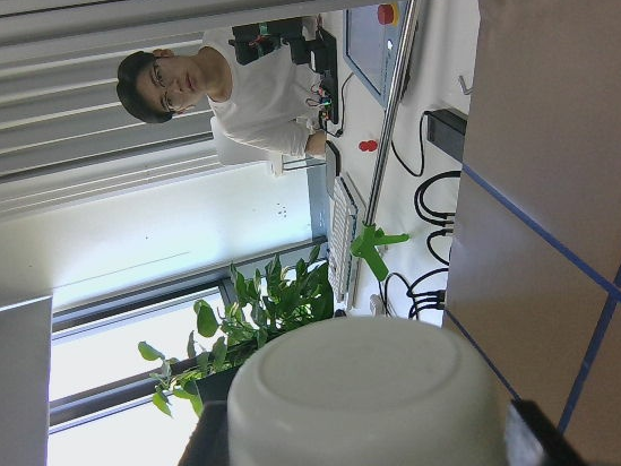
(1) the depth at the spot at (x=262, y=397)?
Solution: 137 millimetres
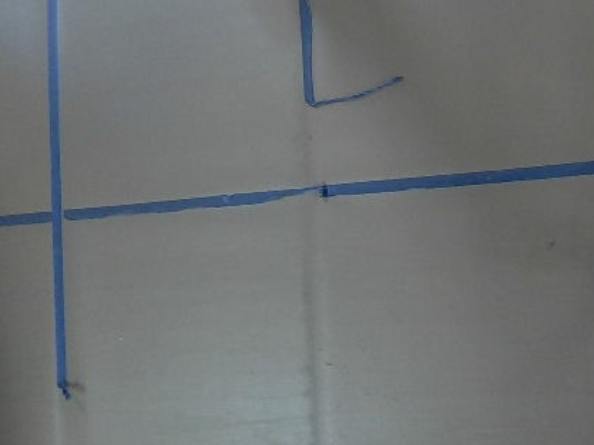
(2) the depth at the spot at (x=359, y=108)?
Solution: 553 millimetres
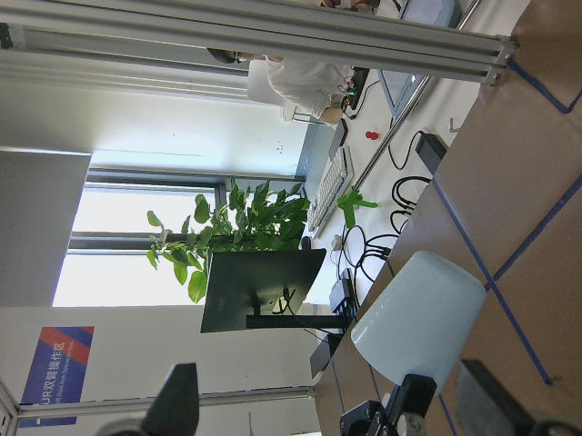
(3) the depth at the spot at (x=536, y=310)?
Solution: 556 millimetres
